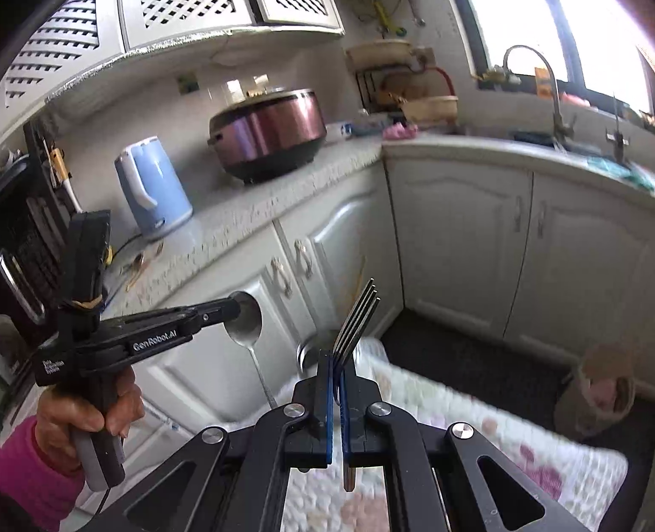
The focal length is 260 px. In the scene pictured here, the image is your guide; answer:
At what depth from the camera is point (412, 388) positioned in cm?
36.6

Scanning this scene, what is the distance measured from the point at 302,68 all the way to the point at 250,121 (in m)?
0.721

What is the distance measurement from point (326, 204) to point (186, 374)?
507 millimetres

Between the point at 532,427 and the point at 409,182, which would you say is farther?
the point at 409,182

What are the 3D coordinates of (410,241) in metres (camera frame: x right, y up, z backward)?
(0.297, 0.092, -0.903)

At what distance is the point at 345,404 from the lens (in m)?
0.080

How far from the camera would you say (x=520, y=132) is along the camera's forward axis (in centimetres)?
72.0

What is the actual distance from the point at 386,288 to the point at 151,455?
36.64 inches

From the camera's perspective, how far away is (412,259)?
3.093ft

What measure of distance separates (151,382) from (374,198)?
0.762m

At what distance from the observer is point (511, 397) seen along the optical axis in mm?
677

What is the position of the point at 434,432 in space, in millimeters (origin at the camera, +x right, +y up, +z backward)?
(34, -51, -65)

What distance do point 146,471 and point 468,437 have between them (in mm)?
710

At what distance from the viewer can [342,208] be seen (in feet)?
2.264

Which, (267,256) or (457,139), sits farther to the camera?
(457,139)

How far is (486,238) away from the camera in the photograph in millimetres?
680

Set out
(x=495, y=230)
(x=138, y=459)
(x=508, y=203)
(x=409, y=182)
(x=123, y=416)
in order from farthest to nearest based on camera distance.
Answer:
1. (x=409, y=182)
2. (x=495, y=230)
3. (x=508, y=203)
4. (x=138, y=459)
5. (x=123, y=416)

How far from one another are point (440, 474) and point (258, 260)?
1.687 ft

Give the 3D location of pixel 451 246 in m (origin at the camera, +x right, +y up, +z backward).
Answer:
(0.406, 0.070, -0.795)

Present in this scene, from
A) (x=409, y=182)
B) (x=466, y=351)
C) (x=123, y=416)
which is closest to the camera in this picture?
(x=123, y=416)

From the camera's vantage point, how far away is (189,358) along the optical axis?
0.448m

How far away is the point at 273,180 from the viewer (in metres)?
0.632

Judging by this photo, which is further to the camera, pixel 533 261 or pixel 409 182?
pixel 409 182
